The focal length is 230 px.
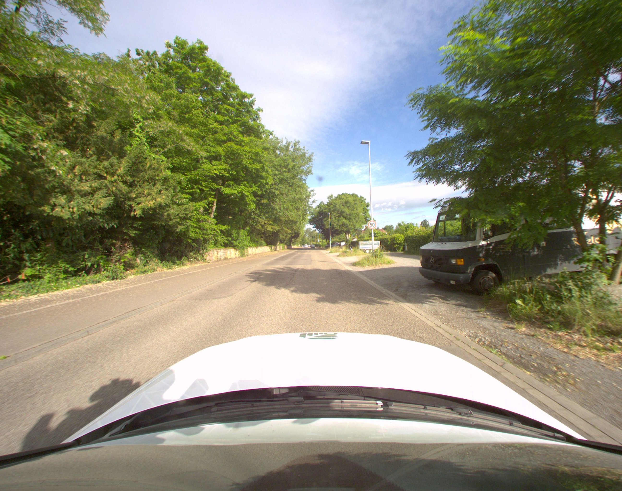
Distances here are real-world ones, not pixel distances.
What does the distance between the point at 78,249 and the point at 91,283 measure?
282cm

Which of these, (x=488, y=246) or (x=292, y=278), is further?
(x=292, y=278)

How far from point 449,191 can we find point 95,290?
922 centimetres

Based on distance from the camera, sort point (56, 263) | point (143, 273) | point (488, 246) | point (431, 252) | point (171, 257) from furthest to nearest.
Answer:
point (171, 257)
point (143, 273)
point (56, 263)
point (431, 252)
point (488, 246)

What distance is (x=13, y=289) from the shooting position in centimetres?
637

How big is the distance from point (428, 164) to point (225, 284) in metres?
6.77

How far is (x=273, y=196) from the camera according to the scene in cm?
2981

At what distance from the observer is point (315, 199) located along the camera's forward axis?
43816mm

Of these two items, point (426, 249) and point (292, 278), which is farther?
point (292, 278)

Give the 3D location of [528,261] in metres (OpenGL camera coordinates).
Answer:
(5.35, -0.43, -5.84)

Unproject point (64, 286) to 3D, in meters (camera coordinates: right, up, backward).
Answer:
(-7.40, -1.24, -6.88)

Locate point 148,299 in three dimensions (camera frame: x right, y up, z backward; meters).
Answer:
(-4.13, -1.36, -5.77)

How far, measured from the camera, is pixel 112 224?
11.2m

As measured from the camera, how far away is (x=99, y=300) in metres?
5.35

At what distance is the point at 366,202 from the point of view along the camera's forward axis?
6471 centimetres

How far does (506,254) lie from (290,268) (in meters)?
9.42

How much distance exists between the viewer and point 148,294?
6.08 meters

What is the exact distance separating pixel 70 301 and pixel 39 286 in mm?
3108

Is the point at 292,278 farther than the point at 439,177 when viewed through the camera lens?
Yes

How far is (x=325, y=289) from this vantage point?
6897 millimetres

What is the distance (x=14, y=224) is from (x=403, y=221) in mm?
31190

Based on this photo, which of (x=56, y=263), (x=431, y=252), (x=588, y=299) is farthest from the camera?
(x=56, y=263)

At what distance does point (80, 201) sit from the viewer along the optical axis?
656 cm
